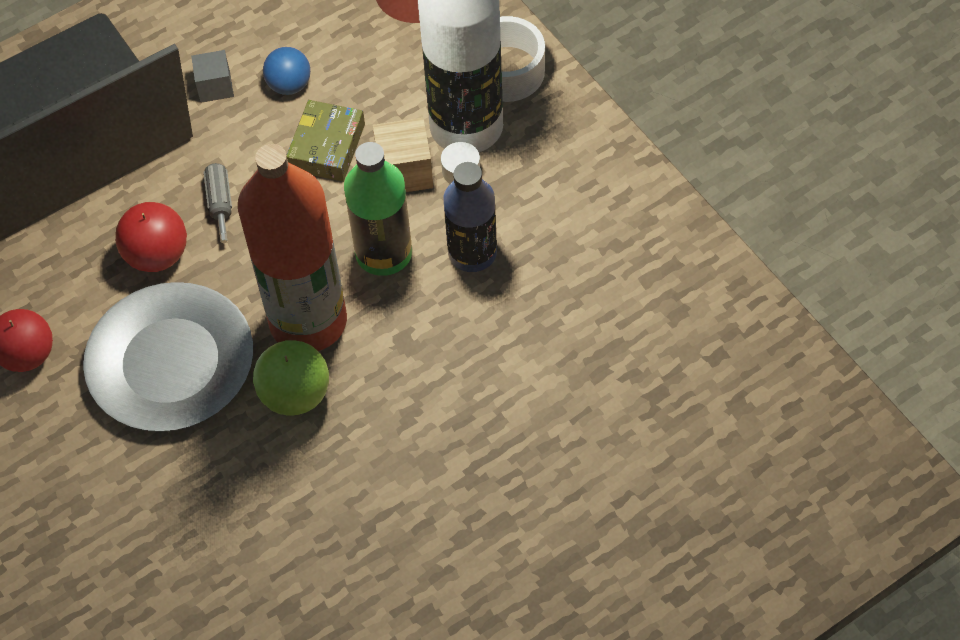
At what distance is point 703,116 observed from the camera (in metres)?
2.994

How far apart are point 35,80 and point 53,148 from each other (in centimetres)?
24.8

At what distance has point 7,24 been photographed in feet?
10.310

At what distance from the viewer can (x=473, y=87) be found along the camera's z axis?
1.955 meters

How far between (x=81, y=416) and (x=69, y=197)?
279 mm

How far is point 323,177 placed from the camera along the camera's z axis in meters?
2.051

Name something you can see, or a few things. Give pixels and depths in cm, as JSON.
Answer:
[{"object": "box", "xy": [326, 139], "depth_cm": 204.4}, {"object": "ball", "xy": [286, 70], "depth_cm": 206.9}]

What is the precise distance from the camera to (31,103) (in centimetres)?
210.5

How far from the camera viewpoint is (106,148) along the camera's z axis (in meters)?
1.978

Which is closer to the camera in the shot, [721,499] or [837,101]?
[721,499]

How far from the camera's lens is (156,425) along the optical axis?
1878 mm

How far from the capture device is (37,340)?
6.208 ft

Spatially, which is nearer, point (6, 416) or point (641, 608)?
point (641, 608)

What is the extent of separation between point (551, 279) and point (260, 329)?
0.331 metres

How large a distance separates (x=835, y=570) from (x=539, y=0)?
5.252ft

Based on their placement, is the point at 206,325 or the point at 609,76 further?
the point at 609,76

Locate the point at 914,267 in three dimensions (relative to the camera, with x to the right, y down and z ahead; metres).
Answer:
(0.702, -0.085, 2.830)

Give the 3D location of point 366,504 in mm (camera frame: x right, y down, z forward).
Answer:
(-119, 194, 1840)
